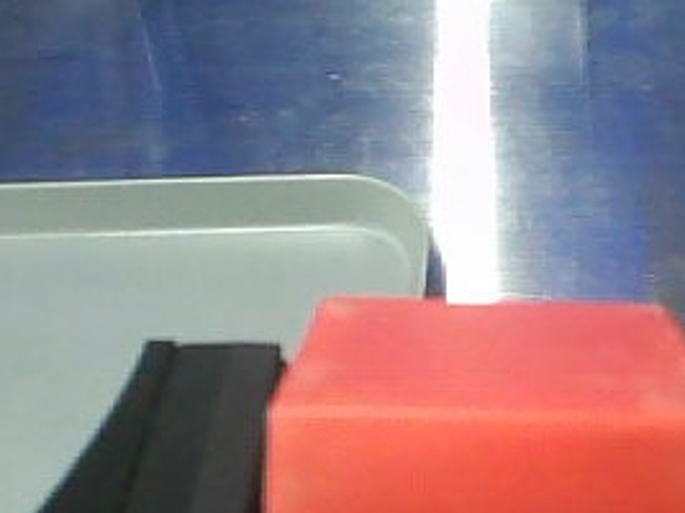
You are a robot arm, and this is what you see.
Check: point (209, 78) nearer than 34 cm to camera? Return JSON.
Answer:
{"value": false}
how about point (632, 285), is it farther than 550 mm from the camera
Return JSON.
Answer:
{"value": false}
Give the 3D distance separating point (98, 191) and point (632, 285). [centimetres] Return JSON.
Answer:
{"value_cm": 18.3}
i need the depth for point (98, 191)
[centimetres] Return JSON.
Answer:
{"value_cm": 44.7}
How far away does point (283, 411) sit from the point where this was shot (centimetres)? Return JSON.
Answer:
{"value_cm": 9.2}
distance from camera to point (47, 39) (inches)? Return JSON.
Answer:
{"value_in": 21.7}
